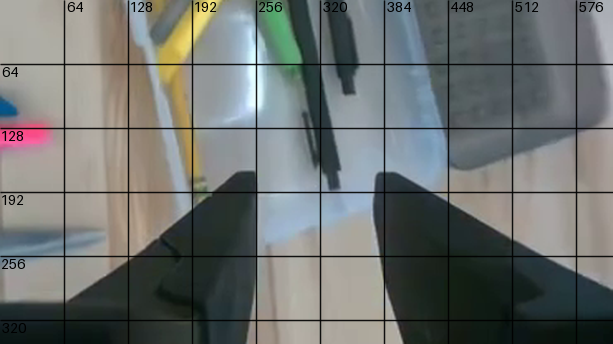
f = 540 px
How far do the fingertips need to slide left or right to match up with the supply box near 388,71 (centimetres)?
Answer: right: 5.4 centimeters
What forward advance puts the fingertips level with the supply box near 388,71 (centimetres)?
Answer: 17.9 centimeters
